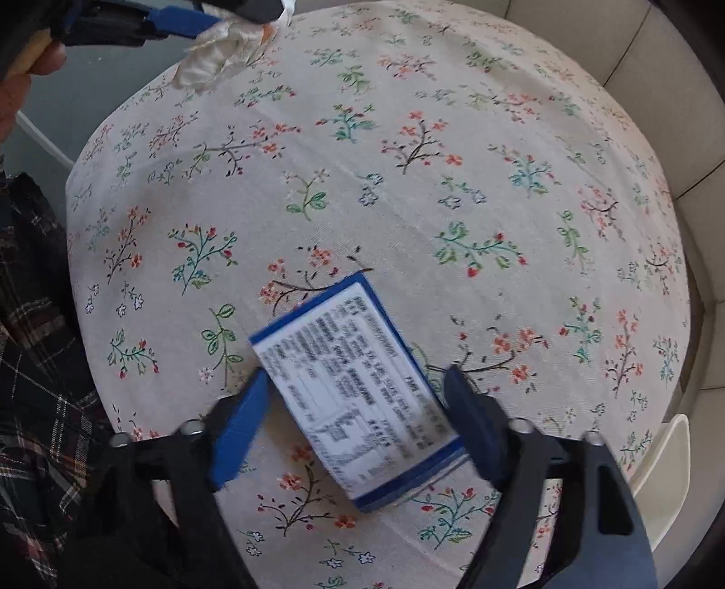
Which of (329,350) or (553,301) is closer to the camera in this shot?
(329,350)

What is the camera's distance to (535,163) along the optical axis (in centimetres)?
15.4

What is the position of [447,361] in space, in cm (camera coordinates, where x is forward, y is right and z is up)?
(12.7, 4.4, -3.0)

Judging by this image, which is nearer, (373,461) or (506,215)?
(373,461)

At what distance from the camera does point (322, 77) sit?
17.7 centimetres

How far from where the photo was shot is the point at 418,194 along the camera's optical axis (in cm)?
14.8

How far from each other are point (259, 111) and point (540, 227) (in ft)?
0.705

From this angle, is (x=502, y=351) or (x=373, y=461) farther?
(x=502, y=351)

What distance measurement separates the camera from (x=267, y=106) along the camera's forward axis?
170 mm

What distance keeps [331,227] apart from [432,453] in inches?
4.68

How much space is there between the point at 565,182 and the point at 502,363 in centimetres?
14.5

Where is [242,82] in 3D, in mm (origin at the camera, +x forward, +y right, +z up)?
(182, -105, 200)

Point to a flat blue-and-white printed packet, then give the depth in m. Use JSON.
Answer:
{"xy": [335, 335], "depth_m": 0.108}

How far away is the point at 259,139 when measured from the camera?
0.162 meters

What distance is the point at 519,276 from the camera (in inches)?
5.32

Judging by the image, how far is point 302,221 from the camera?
0.145 meters

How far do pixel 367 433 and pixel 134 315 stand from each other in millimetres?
156

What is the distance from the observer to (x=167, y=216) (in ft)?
0.494

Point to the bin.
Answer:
[666,458]
